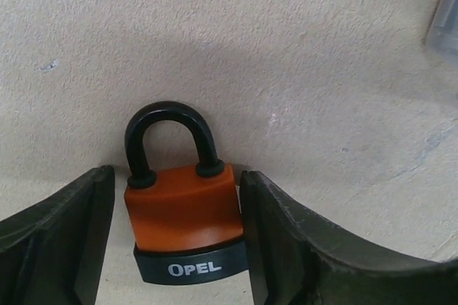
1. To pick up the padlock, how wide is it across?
about 1.6 inches
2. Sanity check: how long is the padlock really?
about 2.8 inches
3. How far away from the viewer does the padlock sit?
about 5.3 inches
